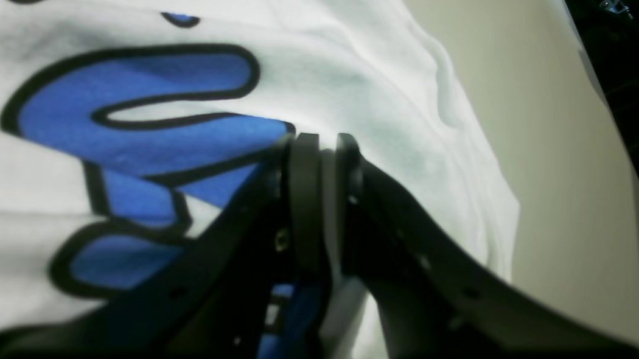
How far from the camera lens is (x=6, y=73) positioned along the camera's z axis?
9.4cm

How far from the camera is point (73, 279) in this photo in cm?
9.1

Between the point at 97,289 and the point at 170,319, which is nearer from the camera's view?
the point at 170,319

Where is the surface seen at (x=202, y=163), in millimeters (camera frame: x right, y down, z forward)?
(-38, -5, 112)

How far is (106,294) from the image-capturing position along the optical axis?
0.093m

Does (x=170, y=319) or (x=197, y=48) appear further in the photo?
(x=197, y=48)

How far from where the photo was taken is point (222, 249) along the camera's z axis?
0.225ft

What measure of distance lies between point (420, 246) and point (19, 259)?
0.316ft

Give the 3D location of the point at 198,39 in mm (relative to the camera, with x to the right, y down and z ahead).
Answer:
(-41, -48, 116)

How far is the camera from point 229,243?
70 mm

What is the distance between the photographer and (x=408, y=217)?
0.250 feet

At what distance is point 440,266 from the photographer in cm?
6.2

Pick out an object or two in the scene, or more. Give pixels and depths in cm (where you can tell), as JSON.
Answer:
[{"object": "pale table", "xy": [562, 137]}, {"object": "blue bubble letter", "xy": [136, 101], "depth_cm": 10.7}, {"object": "t-shirt", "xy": [342, 76]}]

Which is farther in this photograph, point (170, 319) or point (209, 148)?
point (209, 148)

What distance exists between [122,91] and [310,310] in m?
0.088

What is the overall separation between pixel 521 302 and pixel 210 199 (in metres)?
0.090

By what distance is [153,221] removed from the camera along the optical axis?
0.101 metres
